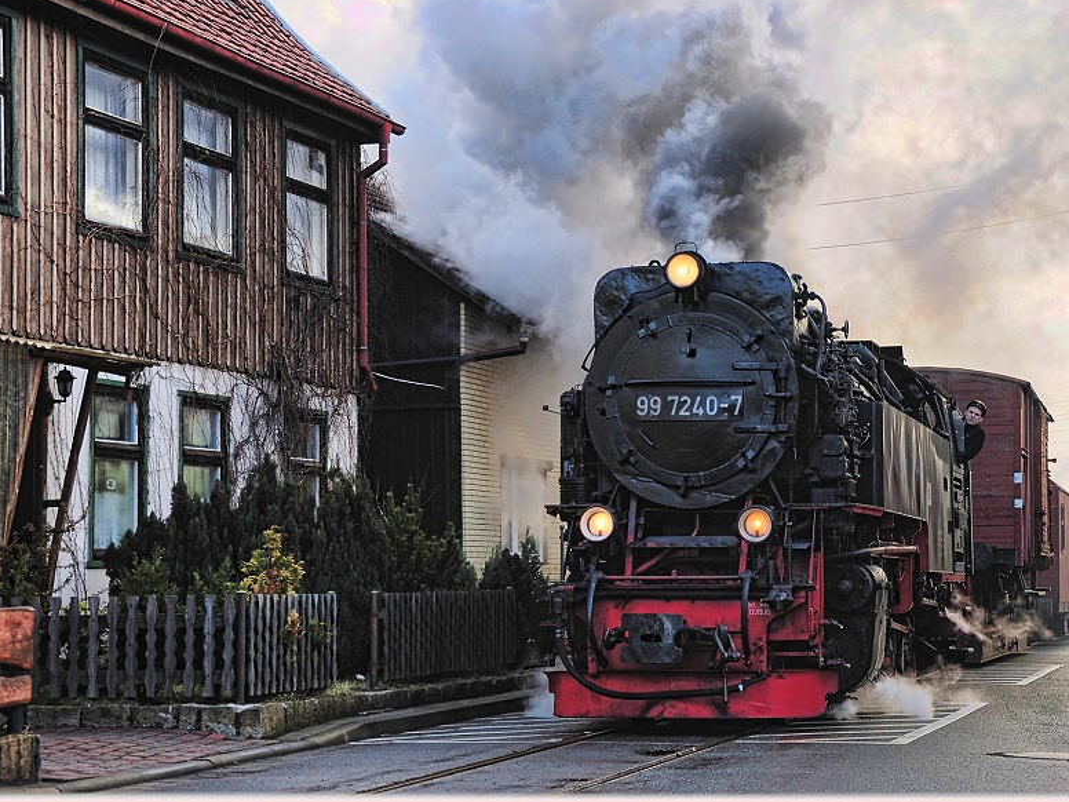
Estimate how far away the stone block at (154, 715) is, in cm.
1178.9
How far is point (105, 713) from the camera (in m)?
11.898
